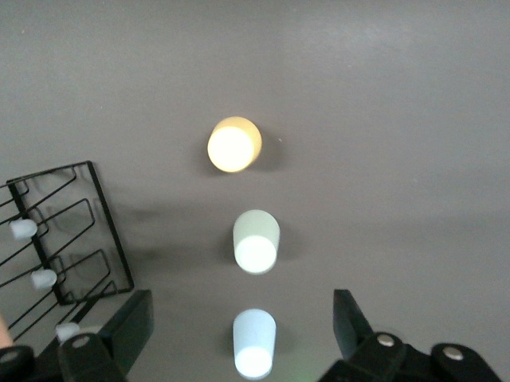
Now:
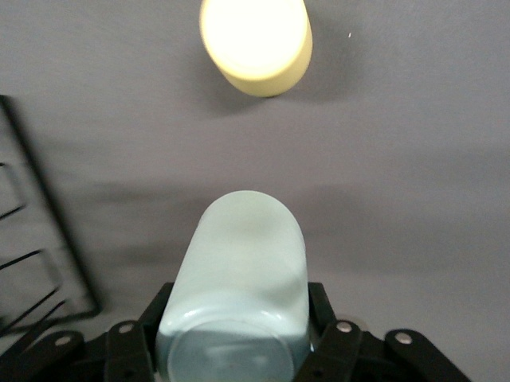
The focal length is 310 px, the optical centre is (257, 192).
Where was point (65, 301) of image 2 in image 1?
[113, 281]
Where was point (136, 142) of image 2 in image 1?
[164, 188]
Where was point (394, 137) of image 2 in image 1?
[304, 189]
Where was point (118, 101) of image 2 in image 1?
[155, 166]
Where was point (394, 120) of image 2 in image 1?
[304, 181]
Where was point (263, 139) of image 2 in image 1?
[234, 189]
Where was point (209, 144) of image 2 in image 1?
[205, 191]
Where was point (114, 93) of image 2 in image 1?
[153, 162]
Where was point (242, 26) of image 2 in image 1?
[224, 153]
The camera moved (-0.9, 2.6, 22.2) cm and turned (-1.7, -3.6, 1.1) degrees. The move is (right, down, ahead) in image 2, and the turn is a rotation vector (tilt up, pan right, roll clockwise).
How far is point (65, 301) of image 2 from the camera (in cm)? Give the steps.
In image 1: (113, 281)
Lens distortion: small
Corrected for the turn = (113, 281) rotated by (1.7, 3.6, -1.1) degrees = (139, 271)
Parallax in x = 139 - 65 = 74 px
Pixels from centre = 139 - 257 = -118 px
Depth = (focal length * move right - pixels from centre * move ahead) / parallax = (310 * (-0.9) - (-118) * 22.2) / 74 = (-279 - (-2619.6)) / 74 = 2340.6 / 74 = 31.6 cm
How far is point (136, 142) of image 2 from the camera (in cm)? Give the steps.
In image 1: (164, 188)
Lens distortion: small
Corrected for the turn = (164, 188) rotated by (1.7, 3.6, -1.1) degrees = (185, 181)
Parallax in x = 185 - 136 = 49 px
Pixels from centre = 185 - 257 = -72 px
Depth = (focal length * move right - pixels from centre * move ahead) / parallax = (310 * (-0.9) - (-72) * 22.2) / 49 = (-279 - (-1598.4)) / 49 = 1319.4 / 49 = 26.9 cm
